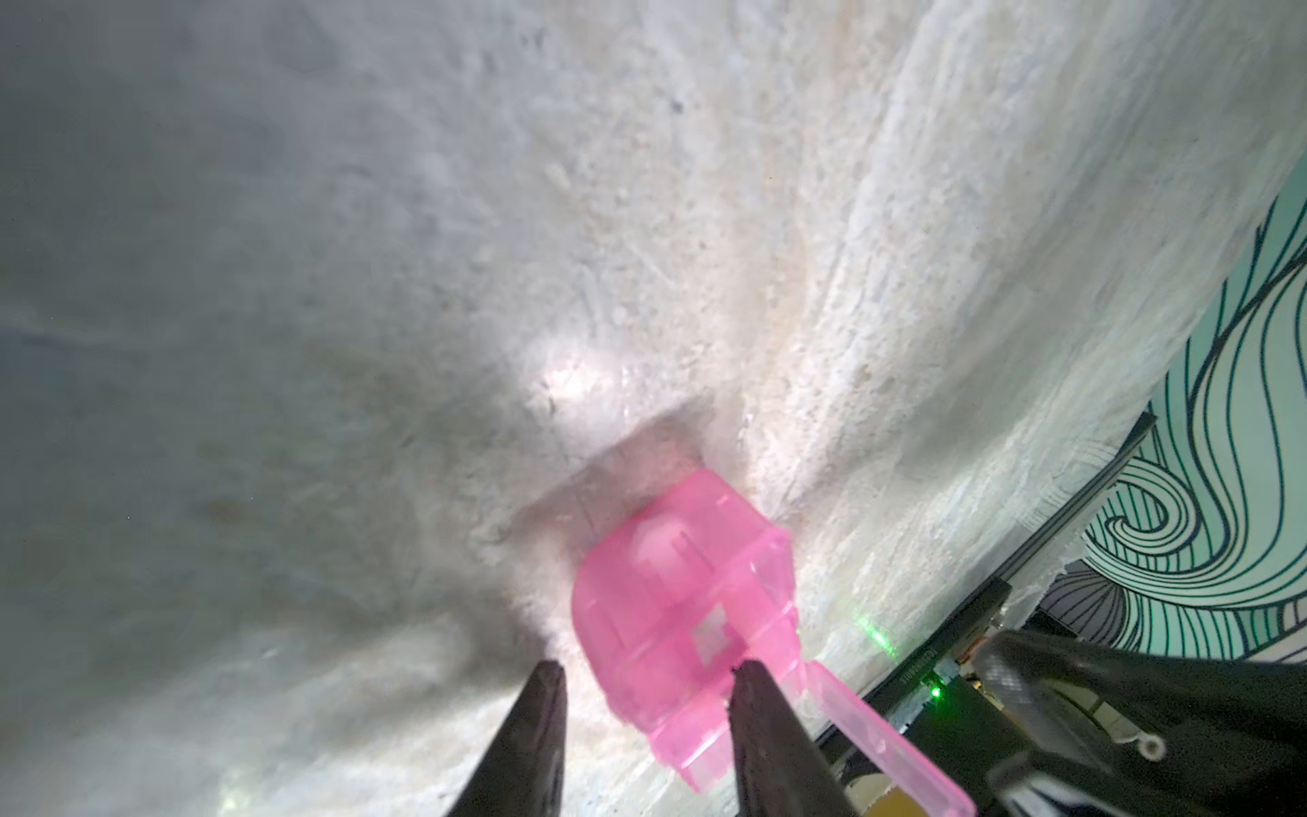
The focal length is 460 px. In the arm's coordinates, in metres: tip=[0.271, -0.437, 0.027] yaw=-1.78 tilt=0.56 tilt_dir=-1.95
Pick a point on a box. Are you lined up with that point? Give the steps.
Box: at (679, 601)
Spot straight below the gripper: (646, 676)
Error right in the image ≈ 0.006 m
Error up in the image ≈ 0.022 m
Image right, in the arm's axes = (cos(yaw), sin(yaw)) = (cos(-1.78), sin(-1.78)) = (-0.208, -0.978)
Image up, in the arm's axes = (-sin(yaw), cos(yaw)) = (0.978, -0.208)
Move = error right × image right + error up × image up = 0.006 × (-0.208, -0.978) + 0.022 × (0.978, -0.208) = (0.020, -0.010) m
New position = tip + move = (0.271, -0.437) + (0.020, -0.010) = (0.291, -0.447) m
Distance to move = √(0.020² + (-0.010)²) = 0.022 m
Lined up (within 0.02 m)? 0.022 ≥ 0.02, so no
